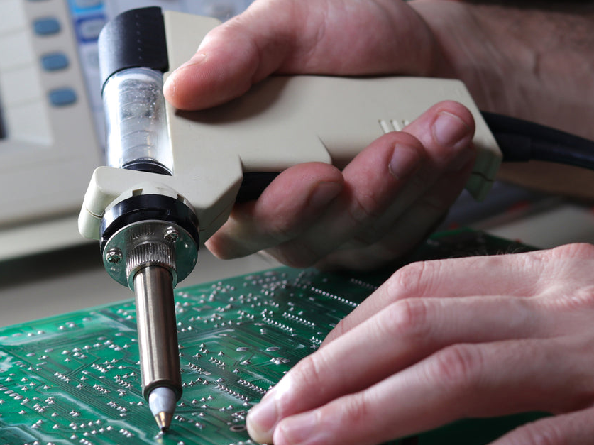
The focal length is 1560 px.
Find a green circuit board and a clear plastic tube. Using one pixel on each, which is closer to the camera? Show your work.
Green circuit board: at (96, 413), depth ≈ 49.5 cm
Clear plastic tube: at (137, 121), depth ≈ 56.0 cm
Compare the depths: 49.5 < 56.0
Closer: green circuit board
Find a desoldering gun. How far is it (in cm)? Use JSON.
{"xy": [214, 162], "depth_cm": 55.0}
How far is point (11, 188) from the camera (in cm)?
71.1
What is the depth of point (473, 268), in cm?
49.3
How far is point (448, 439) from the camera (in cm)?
47.6
